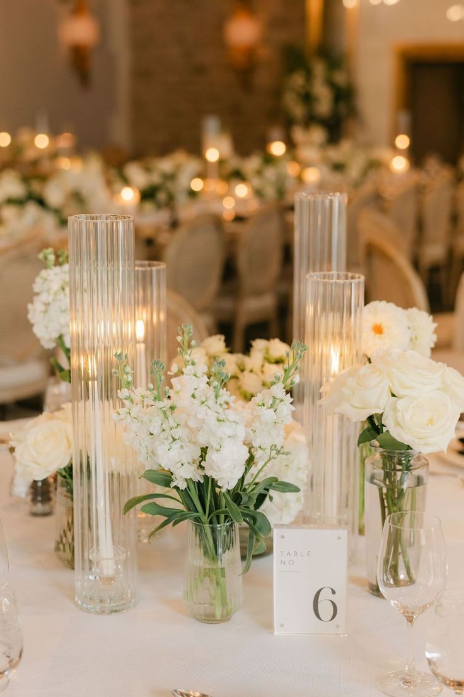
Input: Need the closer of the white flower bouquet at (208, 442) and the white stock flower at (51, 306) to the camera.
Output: The white flower bouquet.
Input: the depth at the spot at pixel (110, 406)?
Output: 2.15 meters.
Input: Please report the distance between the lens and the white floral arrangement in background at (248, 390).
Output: 2.41 meters.
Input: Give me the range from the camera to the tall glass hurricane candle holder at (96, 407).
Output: 2.14 meters.
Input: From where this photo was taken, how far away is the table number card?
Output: 2.11 meters.
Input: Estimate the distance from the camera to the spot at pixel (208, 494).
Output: 2.09 meters.
